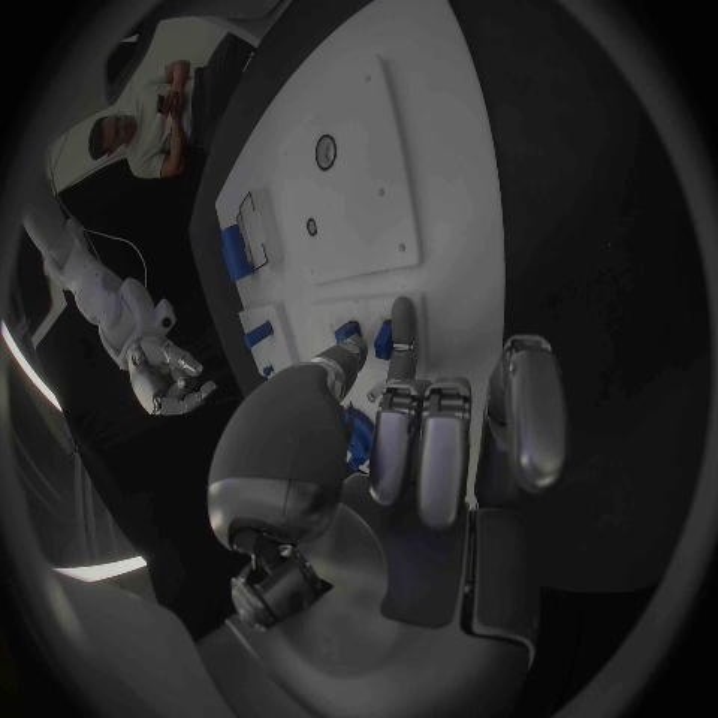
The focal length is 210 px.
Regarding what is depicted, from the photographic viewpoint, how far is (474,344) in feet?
0.391

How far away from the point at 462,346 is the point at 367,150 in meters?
0.120

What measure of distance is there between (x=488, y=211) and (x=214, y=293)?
21.21 inches

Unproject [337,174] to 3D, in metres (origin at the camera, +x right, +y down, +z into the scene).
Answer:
(-0.017, -0.104, 0.119)

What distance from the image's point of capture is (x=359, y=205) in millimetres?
120

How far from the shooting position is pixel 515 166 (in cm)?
6.6

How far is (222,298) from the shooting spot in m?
0.381

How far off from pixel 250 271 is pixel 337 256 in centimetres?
16.1

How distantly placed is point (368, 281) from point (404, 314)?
43mm

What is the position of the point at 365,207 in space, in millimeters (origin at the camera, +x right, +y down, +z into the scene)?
(3, -80, 119)

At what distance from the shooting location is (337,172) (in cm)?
11.9

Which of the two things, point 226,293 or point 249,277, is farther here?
point 226,293

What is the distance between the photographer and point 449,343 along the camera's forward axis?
0.130 metres

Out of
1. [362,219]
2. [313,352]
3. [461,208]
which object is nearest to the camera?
[461,208]

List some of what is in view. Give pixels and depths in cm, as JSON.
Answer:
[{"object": "board", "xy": [374, 180], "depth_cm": 10.7}]

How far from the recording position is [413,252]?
0.372ft

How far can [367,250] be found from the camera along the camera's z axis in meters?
0.132

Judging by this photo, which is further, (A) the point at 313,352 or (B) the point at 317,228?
(A) the point at 313,352
